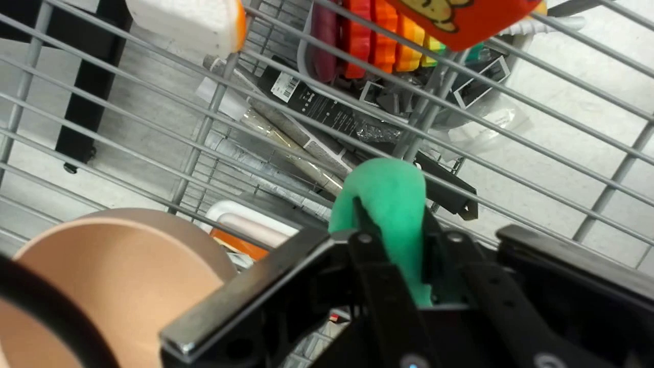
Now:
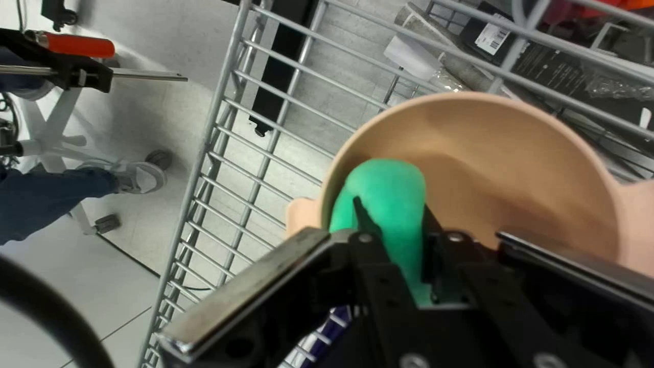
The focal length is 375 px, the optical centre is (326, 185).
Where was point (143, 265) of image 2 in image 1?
out of view
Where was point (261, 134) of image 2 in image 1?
[72, 170]
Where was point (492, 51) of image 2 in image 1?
[286, 99]
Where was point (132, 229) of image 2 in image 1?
out of view
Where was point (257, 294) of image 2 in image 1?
on the gripper
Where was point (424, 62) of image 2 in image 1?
[236, 102]
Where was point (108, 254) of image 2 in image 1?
out of view
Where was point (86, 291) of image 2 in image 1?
out of view
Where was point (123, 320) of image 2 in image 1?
out of view
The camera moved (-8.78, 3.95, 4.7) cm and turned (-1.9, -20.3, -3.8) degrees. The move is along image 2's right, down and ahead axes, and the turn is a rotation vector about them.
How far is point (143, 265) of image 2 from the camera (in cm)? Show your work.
In image 1: out of view, so can't triangulate
Depth: about 131.0 cm
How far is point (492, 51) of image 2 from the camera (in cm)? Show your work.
In image 1: (286, 99)
Lens distortion: small
With the camera's turn undone = (286, 99) rotated by (1.9, 20.3, 3.8) degrees = (428, 85)
Disparity in x = 428 - 492 = -64 px
Pixels from centre = 428 - 326 = 102 px
Depth = (focal length * move right - pixels from centre * move ahead) / disparity = (375 * (-8.78) - 102 * 4.7) / (-64) = (-3292.5 - 479.4) / (-64) = -3771.9 / (-64) = 58.9 cm
